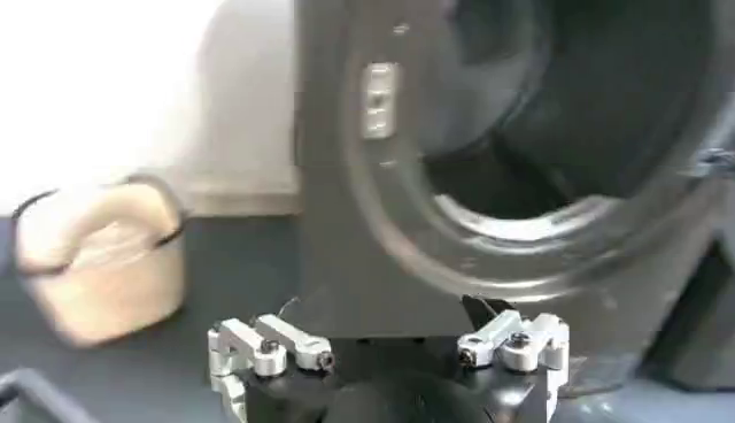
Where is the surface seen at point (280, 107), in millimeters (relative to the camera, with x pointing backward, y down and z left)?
(-1100, -316, 255)

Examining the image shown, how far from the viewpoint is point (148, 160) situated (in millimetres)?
1118

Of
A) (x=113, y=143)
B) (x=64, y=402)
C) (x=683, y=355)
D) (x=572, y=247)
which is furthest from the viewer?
(x=113, y=143)

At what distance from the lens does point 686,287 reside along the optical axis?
0.707 meters

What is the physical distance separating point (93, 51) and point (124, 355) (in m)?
0.757

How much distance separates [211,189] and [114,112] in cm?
32.9

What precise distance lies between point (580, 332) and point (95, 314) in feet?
2.997

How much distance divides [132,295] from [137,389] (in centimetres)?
17.8

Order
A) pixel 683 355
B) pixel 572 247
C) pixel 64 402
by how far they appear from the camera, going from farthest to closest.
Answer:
pixel 683 355 > pixel 572 247 > pixel 64 402

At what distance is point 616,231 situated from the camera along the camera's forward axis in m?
0.553

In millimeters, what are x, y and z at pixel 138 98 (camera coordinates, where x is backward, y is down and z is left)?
(-1028, -323, 629)

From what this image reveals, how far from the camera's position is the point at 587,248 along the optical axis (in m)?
0.561

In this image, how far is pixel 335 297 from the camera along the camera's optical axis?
22.34 inches

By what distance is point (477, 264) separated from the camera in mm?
553

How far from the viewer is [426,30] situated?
15.39 inches

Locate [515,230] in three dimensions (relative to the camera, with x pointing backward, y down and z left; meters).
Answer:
(-0.555, 0.021, -0.215)

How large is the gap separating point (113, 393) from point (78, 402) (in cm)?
5.3

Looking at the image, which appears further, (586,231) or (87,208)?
(87,208)

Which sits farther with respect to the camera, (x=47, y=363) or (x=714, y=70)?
(x=47, y=363)

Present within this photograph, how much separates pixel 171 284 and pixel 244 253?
0.333 m

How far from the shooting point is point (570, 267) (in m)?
0.561

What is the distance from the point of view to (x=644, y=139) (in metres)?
0.520
